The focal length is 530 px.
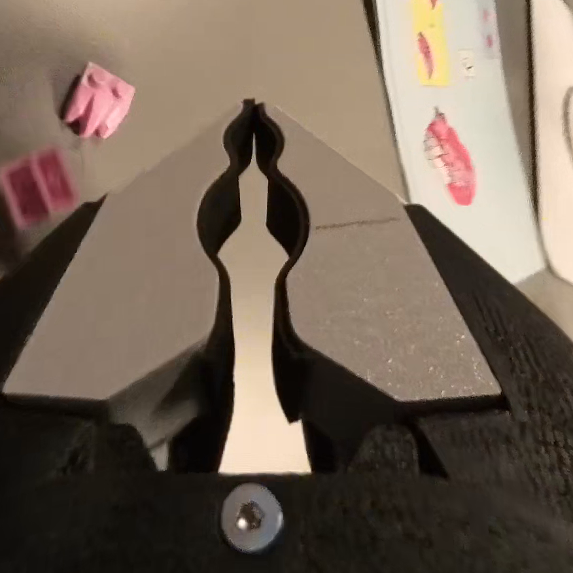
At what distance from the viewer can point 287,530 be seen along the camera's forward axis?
57 mm

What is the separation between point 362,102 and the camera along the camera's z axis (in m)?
0.232

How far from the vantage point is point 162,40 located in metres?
0.161

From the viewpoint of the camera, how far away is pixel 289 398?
8.4 cm

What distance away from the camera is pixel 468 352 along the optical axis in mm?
76

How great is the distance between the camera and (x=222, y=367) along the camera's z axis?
0.266 ft

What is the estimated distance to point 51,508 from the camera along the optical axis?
0.057 metres

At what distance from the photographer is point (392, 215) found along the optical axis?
0.309 feet
